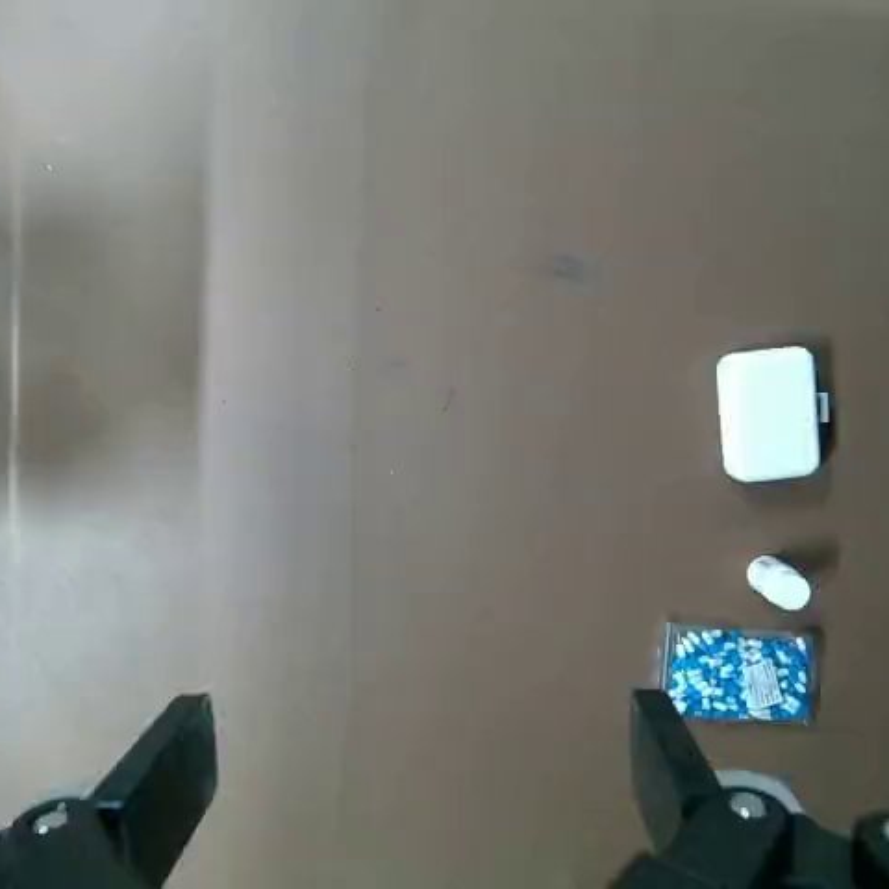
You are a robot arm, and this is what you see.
<question>Could you tell me the width of the blue packet (mm)? No need to be exact. Return JSON.</question>
<answer>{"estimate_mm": 82}</answer>
<question>What is the maximum extent of the small white box (mm)? No need to be exact. Return JSON.</question>
<answer>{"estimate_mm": 108}</answer>
<question>Give your best guess for how wide the small white box is. Answer in mm. No need to be exact. Return JSON.</question>
<answer>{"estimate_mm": 76}</answer>
<question>How long is the blue packet, as best you can tell (mm)? No need to be exact. Return JSON.</question>
<answer>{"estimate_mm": 139}</answer>
